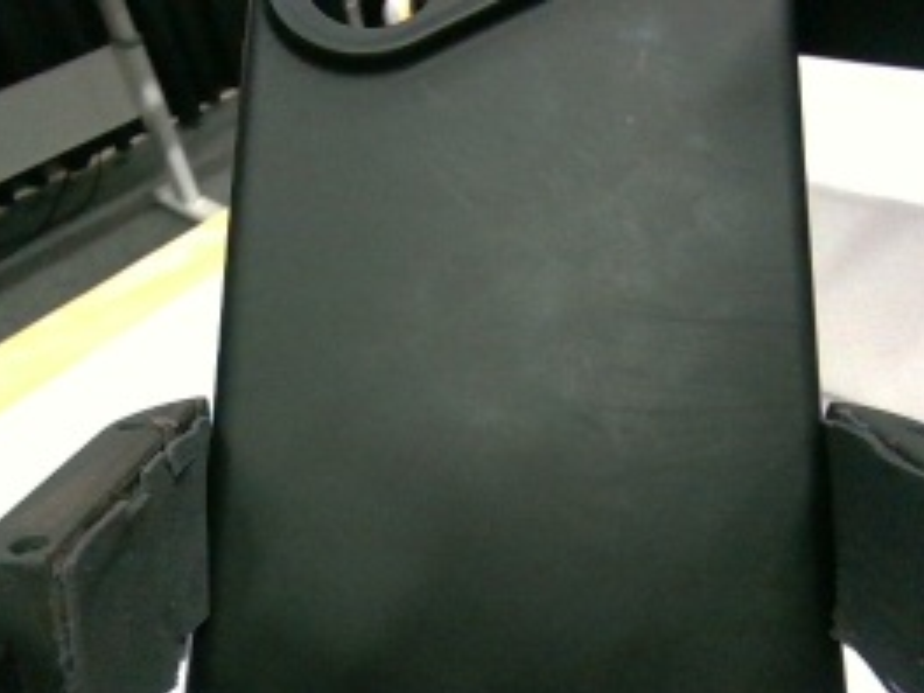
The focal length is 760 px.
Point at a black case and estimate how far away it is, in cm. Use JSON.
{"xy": [516, 652], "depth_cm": 9.0}
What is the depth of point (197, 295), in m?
0.428
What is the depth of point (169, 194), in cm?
185.2
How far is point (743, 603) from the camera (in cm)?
8.9
